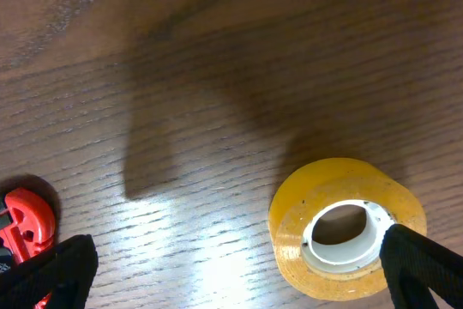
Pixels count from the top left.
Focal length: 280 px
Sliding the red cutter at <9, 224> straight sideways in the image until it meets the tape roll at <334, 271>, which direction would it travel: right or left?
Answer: right
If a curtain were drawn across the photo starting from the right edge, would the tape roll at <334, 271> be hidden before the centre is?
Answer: yes
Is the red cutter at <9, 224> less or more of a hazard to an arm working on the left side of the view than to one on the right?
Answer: more
